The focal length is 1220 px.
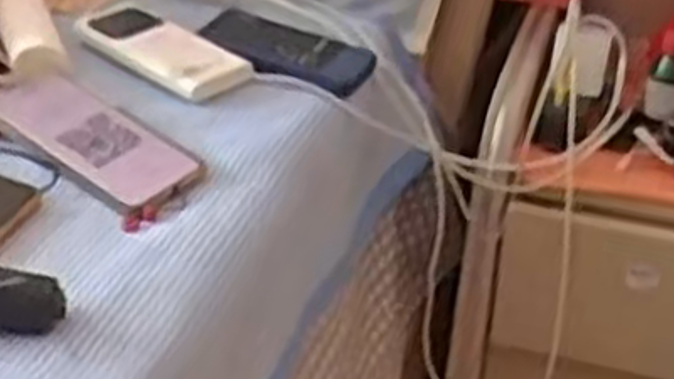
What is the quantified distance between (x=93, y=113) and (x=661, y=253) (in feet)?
1.61

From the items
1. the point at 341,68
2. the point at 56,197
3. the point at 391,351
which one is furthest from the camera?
the point at 391,351

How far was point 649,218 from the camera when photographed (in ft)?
3.42

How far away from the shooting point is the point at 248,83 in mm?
956

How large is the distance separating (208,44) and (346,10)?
171 millimetres

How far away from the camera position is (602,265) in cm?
105.7

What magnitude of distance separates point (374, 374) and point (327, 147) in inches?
9.87

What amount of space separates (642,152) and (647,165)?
0.01m

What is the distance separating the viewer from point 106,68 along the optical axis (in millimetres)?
951

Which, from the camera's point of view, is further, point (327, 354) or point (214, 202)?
point (327, 354)

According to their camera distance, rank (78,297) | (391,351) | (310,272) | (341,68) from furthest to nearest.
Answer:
(391,351), (341,68), (310,272), (78,297)

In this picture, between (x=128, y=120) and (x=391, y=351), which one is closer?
(x=128, y=120)

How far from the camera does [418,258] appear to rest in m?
1.18

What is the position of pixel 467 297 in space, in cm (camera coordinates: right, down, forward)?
(11.9, 9.8, 112.5)

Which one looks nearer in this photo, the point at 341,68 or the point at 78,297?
the point at 78,297

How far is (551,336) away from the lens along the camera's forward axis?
111.1cm

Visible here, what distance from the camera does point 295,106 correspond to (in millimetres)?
951

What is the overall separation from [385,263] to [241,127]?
0.775 feet

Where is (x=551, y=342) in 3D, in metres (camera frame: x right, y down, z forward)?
(0.192, 0.137, 1.109)

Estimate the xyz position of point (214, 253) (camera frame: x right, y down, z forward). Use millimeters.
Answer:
(-79, 42, 789)

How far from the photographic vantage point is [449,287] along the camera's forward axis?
119.6 cm

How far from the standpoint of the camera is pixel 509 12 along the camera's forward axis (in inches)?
51.81

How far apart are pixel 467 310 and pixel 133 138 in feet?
1.33
